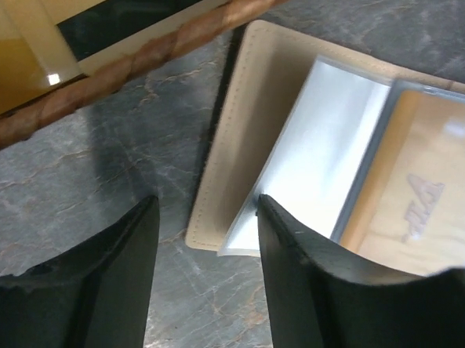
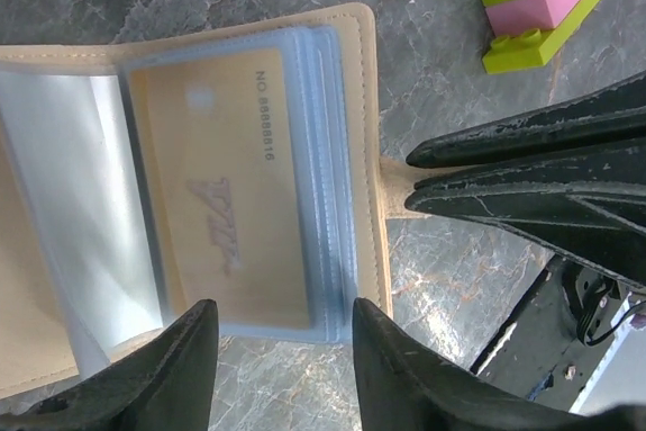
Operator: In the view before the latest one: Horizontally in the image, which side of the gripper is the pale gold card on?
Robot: Right.
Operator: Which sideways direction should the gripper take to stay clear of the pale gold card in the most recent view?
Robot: Right.
